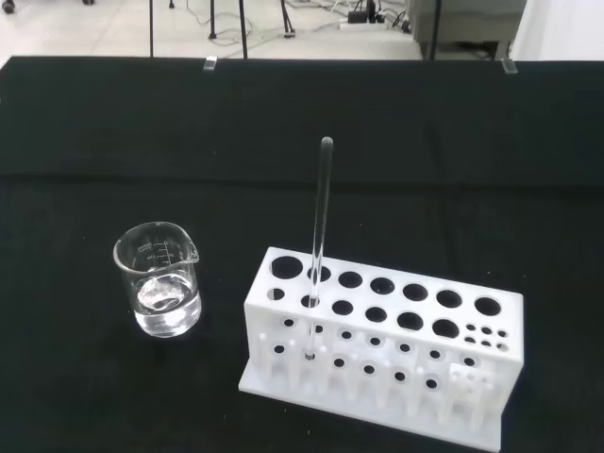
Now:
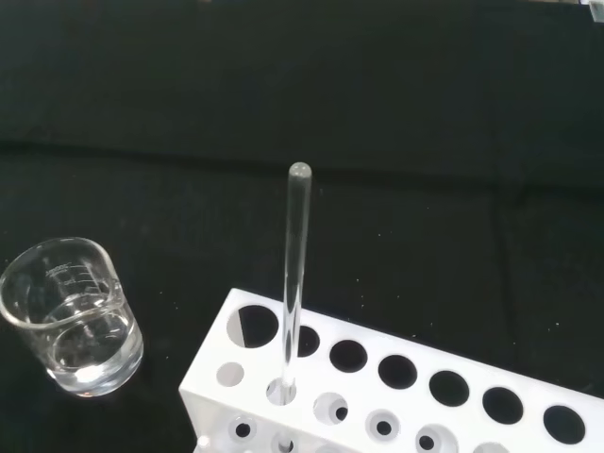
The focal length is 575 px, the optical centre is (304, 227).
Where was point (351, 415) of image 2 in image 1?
[356, 310]
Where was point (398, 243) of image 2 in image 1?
[375, 228]
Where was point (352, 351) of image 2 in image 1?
[352, 277]
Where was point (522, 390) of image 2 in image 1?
[460, 290]
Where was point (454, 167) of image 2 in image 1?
[410, 177]
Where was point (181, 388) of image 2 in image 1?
[245, 303]
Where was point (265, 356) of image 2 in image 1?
[297, 282]
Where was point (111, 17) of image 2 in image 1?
[137, 83]
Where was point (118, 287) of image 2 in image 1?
[193, 248]
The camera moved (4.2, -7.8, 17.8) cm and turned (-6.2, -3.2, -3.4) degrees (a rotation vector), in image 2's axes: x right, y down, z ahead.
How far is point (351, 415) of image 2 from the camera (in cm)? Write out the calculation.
In image 1: (356, 310)
Lens distortion: small
Corrected for the turn = (356, 310) rotated by (6.2, 3.2, 3.4) degrees = (385, 251)
Parallax in y = 251 - 415 = -164 px
Pixels from centre = 251 - 227 = 24 px
Depth = (focal length * move down - pixels from centre * move ahead) / parallax = (575 * (-7.8) - 24 * 17.8) / (-164) = (-4485 - 427.2) / (-164) = -4912.2 / (-164) = 30.0 cm
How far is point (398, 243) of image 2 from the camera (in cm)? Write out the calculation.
In image 1: (375, 228)
Lens distortion: small
Corrected for the turn = (375, 228) rotated by (6.2, 3.2, 3.4) degrees = (410, 171)
Parallax in y = 171 - 243 = -72 px
Pixels from centre = 171 - 227 = -56 px
Depth = (focal length * move down - pixels from centre * move ahead) / parallax = (575 * (-7.8) - (-56) * 17.8) / (-72) = (-4485 - (-996.8)) / (-72) = -3488.2 / (-72) = 48.4 cm
